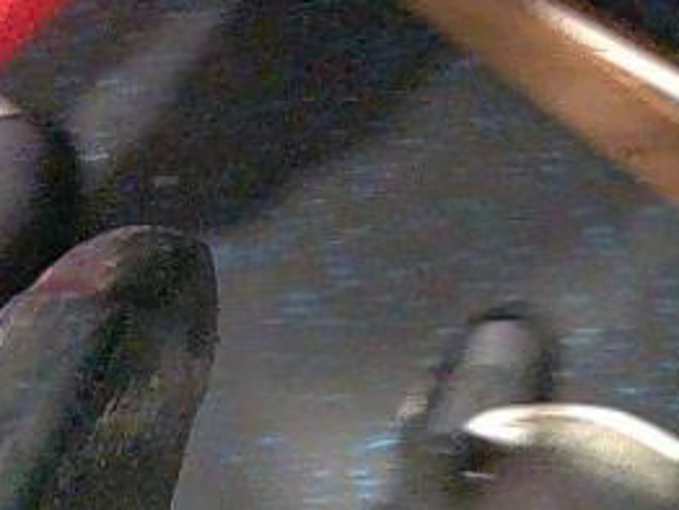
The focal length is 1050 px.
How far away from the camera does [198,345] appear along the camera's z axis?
97 mm

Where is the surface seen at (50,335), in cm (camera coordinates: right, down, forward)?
(-2.0, 0.5, 7.4)

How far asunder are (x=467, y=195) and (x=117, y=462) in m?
0.551

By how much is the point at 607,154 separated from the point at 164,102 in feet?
0.877

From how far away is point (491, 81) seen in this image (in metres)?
0.614

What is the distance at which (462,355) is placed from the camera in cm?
60.3

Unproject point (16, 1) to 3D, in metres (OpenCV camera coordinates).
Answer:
(-0.160, -0.126, 0.515)

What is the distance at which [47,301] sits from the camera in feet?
0.258

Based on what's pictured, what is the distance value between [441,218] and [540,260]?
62 millimetres

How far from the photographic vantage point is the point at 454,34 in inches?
26.32

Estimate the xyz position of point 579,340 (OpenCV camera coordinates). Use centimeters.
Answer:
(14.0, 4.9, 61.2)

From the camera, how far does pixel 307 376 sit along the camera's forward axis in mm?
634

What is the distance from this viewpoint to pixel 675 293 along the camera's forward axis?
0.605m

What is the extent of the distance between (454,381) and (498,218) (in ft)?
0.321

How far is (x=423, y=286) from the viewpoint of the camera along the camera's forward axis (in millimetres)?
621

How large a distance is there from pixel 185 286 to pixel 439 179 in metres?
0.533

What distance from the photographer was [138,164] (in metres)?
0.640
